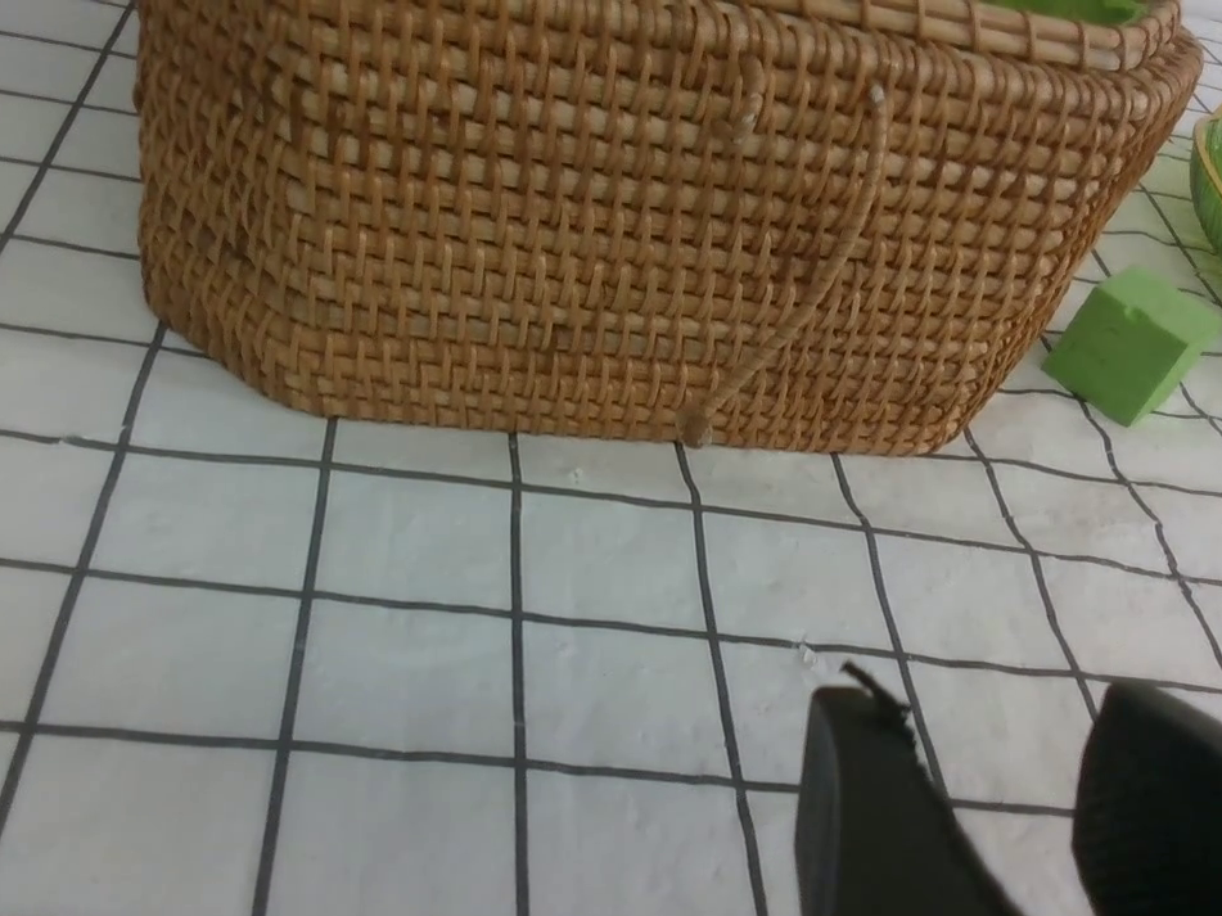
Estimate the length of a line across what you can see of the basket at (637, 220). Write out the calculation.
True size ≈ 25.3 cm
Edges: (140, 226), (1101, 226)
Apparent size = 1101 - 140 = 961 px
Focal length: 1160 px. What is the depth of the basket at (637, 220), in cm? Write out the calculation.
Distance = focal length * true size / apparent size = 1160 * 25.3 / 961 = 30.5 cm
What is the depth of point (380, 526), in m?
0.29
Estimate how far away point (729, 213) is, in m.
0.28
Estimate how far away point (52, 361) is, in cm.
30.3
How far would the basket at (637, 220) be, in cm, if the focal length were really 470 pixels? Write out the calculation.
Distance = focal length * true size / apparent size = 470 * 25.3 / 961 = 12.4 cm
